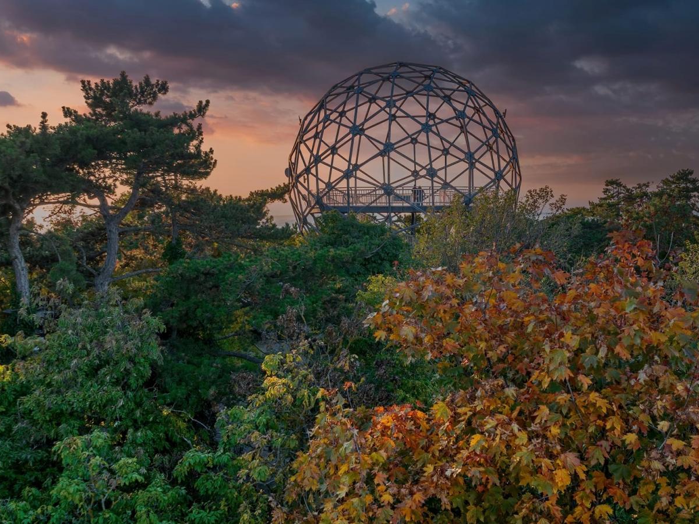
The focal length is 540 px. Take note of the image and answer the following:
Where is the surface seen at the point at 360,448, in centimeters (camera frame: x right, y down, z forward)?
(13, 196, 573)

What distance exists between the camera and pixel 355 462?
17.5 ft

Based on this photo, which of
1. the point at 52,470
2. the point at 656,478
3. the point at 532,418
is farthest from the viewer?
the point at 52,470

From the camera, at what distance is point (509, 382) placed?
591cm

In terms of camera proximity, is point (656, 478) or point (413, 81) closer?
point (656, 478)

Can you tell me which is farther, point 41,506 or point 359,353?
point 359,353

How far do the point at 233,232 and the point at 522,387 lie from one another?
759 inches

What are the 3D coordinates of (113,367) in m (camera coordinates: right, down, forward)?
(-4.32, 1.95, 10.44)

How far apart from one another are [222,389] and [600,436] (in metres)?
9.97

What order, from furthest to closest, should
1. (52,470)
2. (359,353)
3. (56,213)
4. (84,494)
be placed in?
1. (56,213)
2. (359,353)
3. (52,470)
4. (84,494)

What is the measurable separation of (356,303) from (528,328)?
34.3ft

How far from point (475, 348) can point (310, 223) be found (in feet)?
75.7

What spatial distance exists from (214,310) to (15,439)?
19.5 feet

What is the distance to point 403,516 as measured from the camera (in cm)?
510

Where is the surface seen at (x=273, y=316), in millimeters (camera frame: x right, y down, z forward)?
(-2129, 1546, 15689)

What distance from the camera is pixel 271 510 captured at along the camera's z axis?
817 cm

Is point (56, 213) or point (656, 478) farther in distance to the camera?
point (56, 213)

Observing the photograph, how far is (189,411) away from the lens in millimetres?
12600

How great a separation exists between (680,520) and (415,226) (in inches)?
851

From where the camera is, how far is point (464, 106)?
27543 millimetres

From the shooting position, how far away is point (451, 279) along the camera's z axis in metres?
6.23

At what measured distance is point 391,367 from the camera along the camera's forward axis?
12119 mm

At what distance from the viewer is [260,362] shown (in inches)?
739
